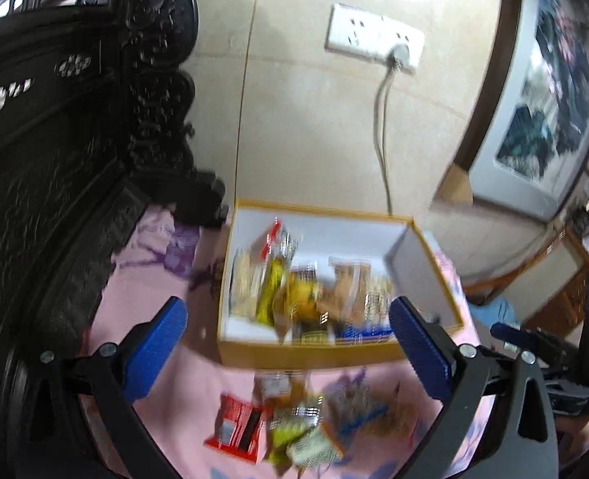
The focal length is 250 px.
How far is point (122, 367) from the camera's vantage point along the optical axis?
5.8 centimetres

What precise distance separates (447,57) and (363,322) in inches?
19.66

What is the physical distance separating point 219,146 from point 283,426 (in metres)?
0.487

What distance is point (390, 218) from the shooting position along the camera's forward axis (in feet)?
1.403

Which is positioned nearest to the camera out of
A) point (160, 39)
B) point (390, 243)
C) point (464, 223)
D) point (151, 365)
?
point (151, 365)

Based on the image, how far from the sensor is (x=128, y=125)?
32.4cm

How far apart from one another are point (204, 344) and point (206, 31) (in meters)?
0.505

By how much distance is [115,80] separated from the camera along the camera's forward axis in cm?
25.8

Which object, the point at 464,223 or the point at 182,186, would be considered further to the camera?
the point at 464,223

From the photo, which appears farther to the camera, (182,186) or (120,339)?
(182,186)

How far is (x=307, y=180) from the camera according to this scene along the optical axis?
0.521 meters

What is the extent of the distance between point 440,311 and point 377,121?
35.9 cm

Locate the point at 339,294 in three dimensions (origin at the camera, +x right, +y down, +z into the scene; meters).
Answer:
(0.059, 0.071, 0.318)

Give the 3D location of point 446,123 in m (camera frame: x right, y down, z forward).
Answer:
(0.326, -0.239, 0.417)

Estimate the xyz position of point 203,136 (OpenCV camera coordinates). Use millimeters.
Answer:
(-179, -202, 438)

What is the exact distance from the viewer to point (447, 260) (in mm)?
543

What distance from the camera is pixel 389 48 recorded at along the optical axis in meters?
0.317

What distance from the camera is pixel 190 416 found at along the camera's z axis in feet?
0.798

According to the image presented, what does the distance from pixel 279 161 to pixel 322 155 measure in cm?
8.8

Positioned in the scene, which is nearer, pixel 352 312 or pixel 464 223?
pixel 352 312

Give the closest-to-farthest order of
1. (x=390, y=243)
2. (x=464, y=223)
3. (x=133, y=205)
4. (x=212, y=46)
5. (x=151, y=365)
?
(x=151, y=365) → (x=212, y=46) → (x=133, y=205) → (x=390, y=243) → (x=464, y=223)

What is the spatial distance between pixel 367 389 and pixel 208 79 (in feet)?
1.802

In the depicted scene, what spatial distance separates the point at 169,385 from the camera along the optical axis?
0.266 meters
